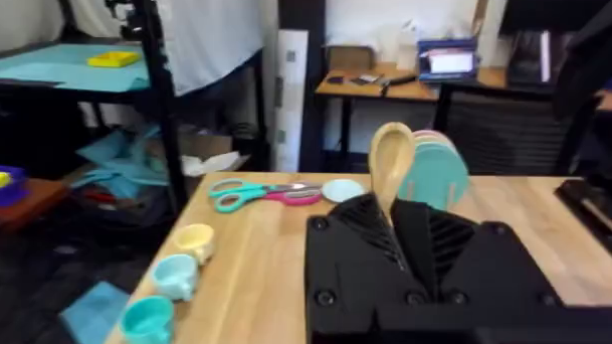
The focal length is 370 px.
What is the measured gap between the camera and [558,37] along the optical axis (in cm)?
180.7

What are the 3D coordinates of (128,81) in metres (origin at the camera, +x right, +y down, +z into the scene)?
(-0.700, -0.353, 1.433)

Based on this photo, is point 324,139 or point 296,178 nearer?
point 296,178

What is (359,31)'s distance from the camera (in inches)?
85.44

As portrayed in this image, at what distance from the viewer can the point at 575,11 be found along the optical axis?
1788 mm

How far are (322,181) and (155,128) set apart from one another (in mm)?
1619

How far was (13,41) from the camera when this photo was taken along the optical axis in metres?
2.096

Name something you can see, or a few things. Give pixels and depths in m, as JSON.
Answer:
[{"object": "spoon", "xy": [392, 167], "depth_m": 0.196}]

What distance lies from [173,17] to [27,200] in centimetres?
76.1

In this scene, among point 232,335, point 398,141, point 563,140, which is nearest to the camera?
point 398,141

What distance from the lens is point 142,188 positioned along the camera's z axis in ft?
6.076

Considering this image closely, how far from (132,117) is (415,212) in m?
2.978

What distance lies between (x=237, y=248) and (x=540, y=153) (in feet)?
3.632

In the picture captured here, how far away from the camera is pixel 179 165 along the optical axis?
1471 mm

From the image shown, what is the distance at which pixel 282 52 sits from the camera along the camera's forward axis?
6.834ft

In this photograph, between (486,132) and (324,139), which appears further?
(324,139)

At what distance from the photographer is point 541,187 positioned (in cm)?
71.0

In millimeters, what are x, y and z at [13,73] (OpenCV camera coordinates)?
(-1276, -427, 1580)
